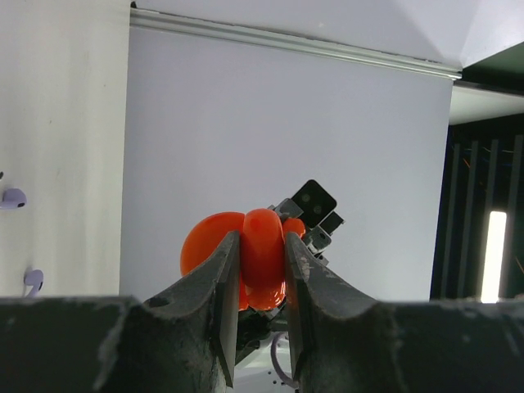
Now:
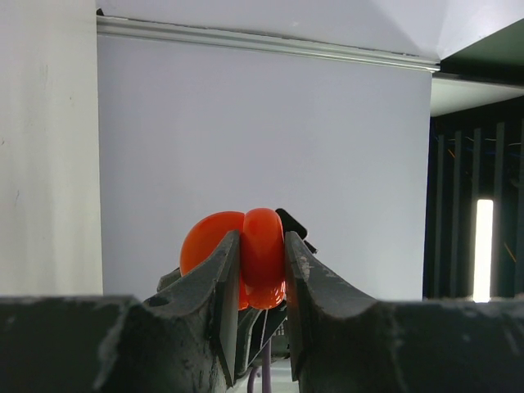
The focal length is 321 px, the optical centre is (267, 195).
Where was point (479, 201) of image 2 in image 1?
[492, 213]
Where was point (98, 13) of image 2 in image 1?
[132, 6]
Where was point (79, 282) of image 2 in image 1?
[101, 262]
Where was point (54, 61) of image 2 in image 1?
[93, 50]
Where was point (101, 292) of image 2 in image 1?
[117, 274]
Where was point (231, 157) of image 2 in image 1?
[249, 152]
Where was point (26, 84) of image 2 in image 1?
[71, 70]
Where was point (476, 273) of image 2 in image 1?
[485, 285]
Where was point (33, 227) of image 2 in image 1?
[68, 204]
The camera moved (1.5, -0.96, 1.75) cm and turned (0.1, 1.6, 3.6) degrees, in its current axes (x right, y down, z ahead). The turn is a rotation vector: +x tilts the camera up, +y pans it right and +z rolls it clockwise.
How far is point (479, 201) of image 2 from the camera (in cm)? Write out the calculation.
Match in image 1: (492, 213)
Lens distortion: small
With the camera's turn undone = (492, 213) rotated by (-0.1, -1.6, -3.6) degrees = (480, 200)
Shift in x = 480 - 479 = 1 px, too small to triangulate
Depth ≈ 201.5 cm
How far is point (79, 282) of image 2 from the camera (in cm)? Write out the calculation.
Match in image 1: (101, 262)
Lens distortion: small
With the camera's turn undone = (101, 262) rotated by (-0.1, -1.6, -3.6) degrees = (94, 274)
Shift in x = 94 - 79 = 15 px
Pixels from centre = 94 - 267 = -173 px
Depth = (focal length * move right - pixels from centre * move ahead) / shift = (321 * 1.5 - (-173) * 1.75) / 15 = (481.5 - (-302.75)) / 15 = 784.25 / 15 = 52.3 cm
